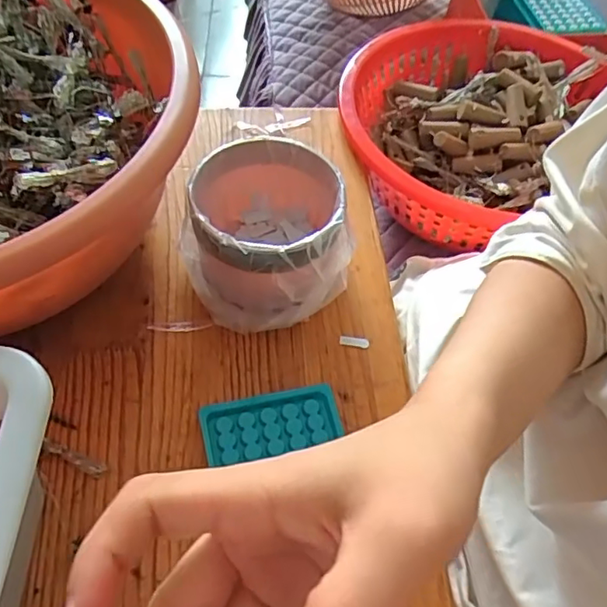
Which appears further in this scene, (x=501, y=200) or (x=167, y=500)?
(x=501, y=200)

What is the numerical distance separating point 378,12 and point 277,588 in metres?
0.827

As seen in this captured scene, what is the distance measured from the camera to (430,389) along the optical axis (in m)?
0.217

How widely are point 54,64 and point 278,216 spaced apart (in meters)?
0.209

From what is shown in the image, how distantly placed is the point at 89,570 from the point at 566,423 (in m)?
0.284

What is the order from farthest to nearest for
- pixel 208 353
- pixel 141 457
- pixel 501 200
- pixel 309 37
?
pixel 309 37 > pixel 501 200 > pixel 208 353 > pixel 141 457

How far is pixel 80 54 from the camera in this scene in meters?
0.409

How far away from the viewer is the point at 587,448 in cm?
32.6

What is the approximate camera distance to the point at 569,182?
0.319m

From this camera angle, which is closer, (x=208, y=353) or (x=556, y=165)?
(x=556, y=165)

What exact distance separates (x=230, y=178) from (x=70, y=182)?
0.136m

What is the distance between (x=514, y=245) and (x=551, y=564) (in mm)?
180

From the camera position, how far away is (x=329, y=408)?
0.407m

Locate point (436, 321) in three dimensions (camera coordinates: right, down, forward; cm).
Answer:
(10.1, 1.4, 43.8)

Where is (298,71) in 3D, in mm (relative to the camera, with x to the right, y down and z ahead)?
(-7, -331, 803)

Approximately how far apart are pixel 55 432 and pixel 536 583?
0.311 metres

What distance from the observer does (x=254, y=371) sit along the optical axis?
42.4 centimetres

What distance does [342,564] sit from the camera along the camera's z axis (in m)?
0.149

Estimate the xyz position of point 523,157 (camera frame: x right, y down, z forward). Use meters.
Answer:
(0.227, -0.151, 0.590)

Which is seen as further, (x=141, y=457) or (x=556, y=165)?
(x=141, y=457)

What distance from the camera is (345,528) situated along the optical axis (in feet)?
0.517

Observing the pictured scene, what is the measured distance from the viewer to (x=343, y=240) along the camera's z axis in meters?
0.420

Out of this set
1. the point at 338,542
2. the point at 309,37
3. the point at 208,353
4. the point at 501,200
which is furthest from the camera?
the point at 309,37
